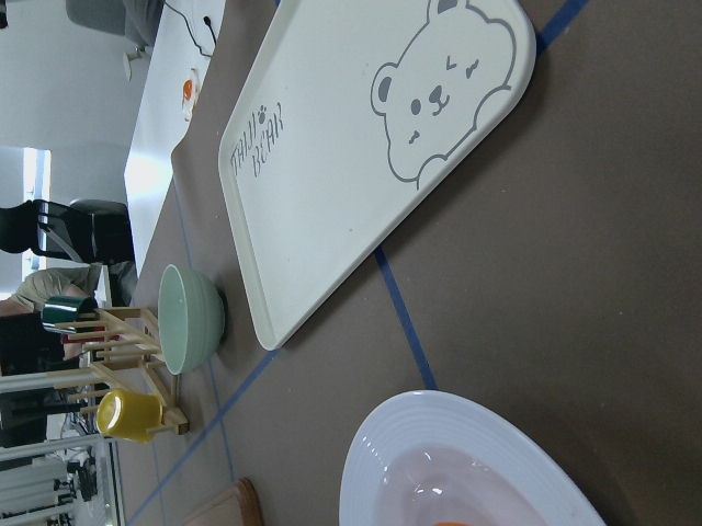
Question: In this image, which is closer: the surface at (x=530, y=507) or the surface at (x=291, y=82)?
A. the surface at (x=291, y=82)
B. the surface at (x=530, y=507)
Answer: B.

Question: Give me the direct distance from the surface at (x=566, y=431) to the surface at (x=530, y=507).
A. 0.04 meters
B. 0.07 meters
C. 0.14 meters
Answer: A.

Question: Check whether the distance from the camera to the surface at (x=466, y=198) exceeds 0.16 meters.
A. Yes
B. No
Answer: A.

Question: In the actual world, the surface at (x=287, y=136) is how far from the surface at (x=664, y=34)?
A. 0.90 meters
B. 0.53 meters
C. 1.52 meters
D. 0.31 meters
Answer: D.

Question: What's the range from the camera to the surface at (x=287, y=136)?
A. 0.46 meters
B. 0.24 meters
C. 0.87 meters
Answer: A.

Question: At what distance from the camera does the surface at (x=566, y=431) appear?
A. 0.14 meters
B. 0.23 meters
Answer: B.

